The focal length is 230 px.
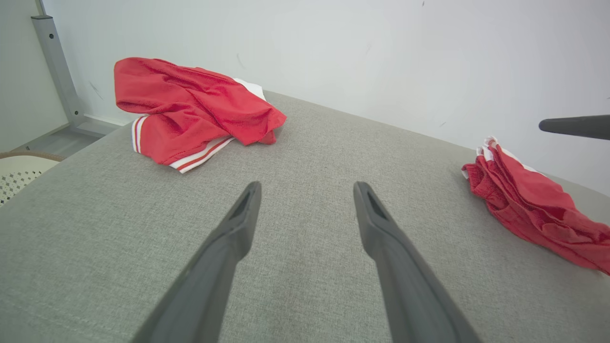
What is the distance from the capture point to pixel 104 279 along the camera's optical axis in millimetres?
169

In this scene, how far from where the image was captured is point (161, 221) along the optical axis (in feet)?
0.666

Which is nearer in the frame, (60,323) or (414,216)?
(60,323)

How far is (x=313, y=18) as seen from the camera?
528mm

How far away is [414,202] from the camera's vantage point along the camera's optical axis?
0.270m

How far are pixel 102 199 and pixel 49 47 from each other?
675 mm

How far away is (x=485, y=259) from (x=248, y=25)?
0.621 metres

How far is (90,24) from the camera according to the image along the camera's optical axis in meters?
0.585

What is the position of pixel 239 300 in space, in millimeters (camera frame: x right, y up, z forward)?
(-49, -102, 173)

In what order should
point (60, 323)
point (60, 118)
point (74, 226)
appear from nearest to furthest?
1. point (60, 323)
2. point (74, 226)
3. point (60, 118)

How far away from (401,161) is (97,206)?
1.162ft

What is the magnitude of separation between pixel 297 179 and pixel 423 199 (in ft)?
0.503

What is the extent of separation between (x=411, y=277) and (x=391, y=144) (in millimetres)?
348

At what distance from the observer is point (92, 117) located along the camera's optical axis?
2.431 feet

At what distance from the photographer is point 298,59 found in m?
0.578

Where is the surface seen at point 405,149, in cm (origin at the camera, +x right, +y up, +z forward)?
(16.4, 2.5, 37.9)

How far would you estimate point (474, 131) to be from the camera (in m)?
0.622

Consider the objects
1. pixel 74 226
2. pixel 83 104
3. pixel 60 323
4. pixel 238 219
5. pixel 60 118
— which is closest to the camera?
pixel 238 219

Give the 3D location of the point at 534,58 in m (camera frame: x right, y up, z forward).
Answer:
(0.529, 0.245, 0.513)

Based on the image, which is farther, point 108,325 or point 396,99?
point 396,99

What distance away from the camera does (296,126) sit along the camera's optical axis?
0.363 m

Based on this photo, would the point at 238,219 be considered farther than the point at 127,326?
No

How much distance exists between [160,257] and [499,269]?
0.313 meters
